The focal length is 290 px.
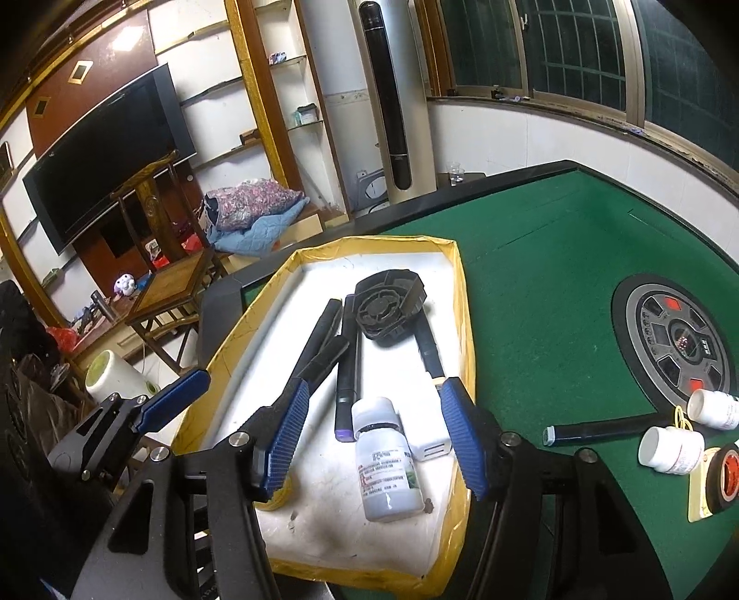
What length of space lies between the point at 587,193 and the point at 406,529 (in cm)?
57.7

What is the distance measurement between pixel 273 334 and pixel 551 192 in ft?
1.581

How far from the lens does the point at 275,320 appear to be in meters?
0.255

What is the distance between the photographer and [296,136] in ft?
4.869

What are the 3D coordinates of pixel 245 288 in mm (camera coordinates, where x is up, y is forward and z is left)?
(30, 313, 149)

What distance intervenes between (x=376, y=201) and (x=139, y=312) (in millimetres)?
1681

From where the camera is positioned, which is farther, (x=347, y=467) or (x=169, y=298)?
(x=169, y=298)

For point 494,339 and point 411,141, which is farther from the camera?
point 411,141

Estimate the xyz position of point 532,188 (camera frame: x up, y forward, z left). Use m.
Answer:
(0.220, 0.404, -0.284)

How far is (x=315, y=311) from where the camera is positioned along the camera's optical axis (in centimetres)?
25.6

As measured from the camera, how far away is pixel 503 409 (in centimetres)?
17.0

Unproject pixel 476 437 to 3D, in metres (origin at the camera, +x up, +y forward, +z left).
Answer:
(-0.039, 0.079, -0.033)

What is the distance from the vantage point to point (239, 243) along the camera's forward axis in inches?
49.52

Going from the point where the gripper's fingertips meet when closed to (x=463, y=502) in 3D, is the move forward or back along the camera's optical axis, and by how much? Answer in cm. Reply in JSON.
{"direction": "back", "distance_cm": 2.8}

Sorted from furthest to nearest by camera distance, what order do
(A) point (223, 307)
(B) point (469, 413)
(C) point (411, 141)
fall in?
(C) point (411, 141), (A) point (223, 307), (B) point (469, 413)

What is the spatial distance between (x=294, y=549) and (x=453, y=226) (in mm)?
365

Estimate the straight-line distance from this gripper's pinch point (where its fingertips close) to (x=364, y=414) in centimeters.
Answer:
3.2

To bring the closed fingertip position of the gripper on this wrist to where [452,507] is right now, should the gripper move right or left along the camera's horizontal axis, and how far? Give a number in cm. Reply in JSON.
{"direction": "right", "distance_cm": 3.6}

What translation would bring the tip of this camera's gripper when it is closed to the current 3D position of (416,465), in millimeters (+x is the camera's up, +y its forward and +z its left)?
(-50, 15, -25)

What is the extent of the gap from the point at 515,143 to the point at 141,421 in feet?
5.107

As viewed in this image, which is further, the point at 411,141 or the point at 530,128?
the point at 411,141

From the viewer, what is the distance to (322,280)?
0.287 meters

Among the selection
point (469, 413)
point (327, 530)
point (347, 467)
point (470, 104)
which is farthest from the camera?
point (470, 104)

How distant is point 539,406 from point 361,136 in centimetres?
193.6

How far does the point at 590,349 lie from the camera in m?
0.183

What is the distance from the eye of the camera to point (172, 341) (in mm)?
1275

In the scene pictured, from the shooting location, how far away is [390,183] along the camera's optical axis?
5.379 feet
